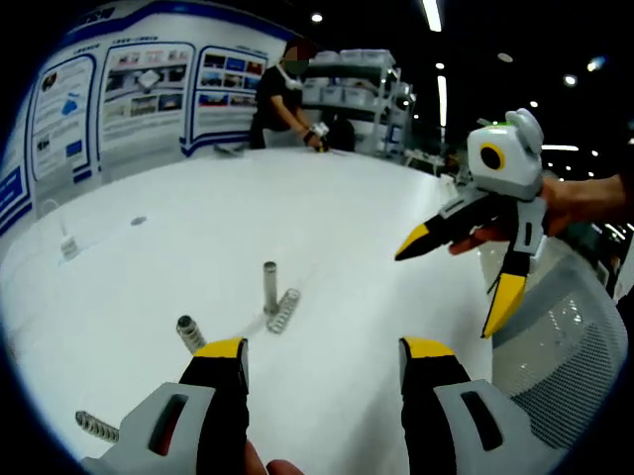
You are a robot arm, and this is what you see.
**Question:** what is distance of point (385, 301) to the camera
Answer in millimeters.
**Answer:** Roughly 231 mm from the viewpoint.

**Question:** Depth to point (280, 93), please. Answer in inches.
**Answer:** Approximately 44.5 in.

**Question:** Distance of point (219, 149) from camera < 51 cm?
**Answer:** Nope

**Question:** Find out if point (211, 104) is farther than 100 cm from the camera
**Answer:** Yep

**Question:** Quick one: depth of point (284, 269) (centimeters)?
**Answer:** Looks like 25.8 cm.

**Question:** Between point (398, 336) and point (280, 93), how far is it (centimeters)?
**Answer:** Approximately 148.2 cm.

